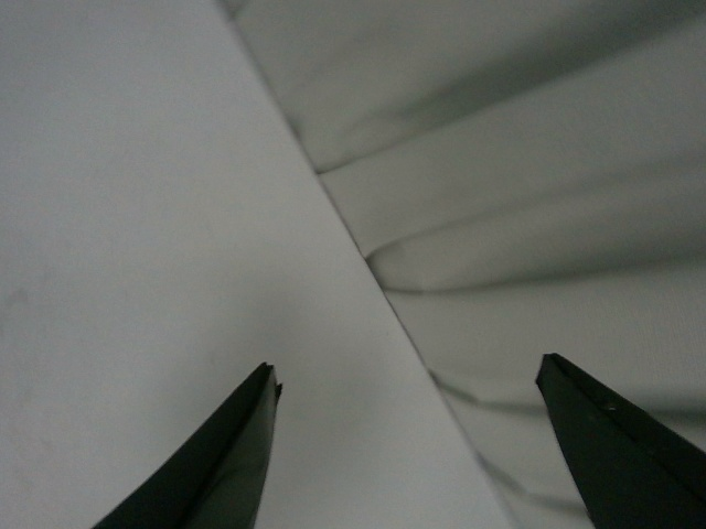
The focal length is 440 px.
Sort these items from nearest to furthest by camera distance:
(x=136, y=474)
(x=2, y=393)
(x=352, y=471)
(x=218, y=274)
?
(x=2, y=393), (x=136, y=474), (x=218, y=274), (x=352, y=471)

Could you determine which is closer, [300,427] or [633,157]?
[633,157]

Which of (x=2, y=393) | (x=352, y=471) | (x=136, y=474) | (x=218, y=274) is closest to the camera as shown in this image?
(x=2, y=393)

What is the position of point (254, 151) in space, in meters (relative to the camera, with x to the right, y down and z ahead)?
(-0.077, -0.093, 0.342)

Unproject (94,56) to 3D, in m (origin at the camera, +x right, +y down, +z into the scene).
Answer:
(-0.163, -0.134, 0.274)

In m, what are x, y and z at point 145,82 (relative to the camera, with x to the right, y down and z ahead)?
(-0.140, -0.126, 0.293)

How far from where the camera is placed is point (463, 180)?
0.271m

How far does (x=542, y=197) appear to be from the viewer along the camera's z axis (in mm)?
257

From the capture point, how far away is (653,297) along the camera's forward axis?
238mm

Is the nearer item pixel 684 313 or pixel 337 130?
pixel 684 313

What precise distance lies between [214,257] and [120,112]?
0.358 feet

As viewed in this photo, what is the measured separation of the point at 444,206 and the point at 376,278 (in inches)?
5.13

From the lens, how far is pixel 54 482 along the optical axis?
22.4 cm

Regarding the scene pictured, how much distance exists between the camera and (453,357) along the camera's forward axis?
0.385 m

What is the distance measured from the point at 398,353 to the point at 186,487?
0.358 meters

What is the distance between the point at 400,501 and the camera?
387mm

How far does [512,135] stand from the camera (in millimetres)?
235

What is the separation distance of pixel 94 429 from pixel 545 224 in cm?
28.9

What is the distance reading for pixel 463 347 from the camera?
0.366 metres

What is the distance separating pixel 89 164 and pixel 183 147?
0.206 ft

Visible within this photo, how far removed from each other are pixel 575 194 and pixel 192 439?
24.1 cm

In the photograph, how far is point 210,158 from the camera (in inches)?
12.45

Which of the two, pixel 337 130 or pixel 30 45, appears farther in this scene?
pixel 337 130
